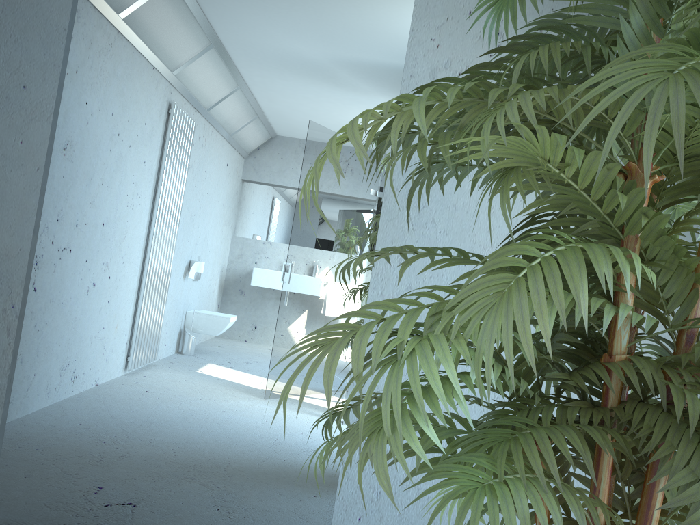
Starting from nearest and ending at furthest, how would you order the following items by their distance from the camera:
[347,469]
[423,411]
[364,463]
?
[423,411], [364,463], [347,469]

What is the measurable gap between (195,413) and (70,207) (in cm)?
79

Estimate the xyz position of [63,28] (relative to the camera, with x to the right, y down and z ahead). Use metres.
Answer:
(-0.93, -0.76, 1.97)

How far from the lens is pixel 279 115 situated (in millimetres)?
1967

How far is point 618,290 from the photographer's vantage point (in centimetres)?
80

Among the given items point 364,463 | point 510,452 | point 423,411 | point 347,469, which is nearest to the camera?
point 423,411

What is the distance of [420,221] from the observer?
1934mm

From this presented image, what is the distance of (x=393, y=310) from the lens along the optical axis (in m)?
0.76

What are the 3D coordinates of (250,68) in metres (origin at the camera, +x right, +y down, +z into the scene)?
(-0.32, -0.63, 1.97)

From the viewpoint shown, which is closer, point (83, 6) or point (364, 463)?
point (364, 463)

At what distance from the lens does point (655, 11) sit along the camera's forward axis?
88cm

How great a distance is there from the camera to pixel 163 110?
1.97 meters

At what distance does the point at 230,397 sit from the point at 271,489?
12.6 inches

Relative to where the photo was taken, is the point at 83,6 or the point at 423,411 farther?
the point at 83,6

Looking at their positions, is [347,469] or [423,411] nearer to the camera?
[423,411]

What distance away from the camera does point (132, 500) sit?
1947 millimetres

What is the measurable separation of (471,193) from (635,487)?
0.57 m

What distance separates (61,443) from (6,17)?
140cm

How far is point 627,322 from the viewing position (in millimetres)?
812

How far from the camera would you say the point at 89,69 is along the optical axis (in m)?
1.98

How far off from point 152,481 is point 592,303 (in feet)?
5.41

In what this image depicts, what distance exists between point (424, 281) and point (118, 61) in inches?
48.2

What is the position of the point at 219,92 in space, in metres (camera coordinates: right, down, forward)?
(-0.43, -0.55, 1.97)
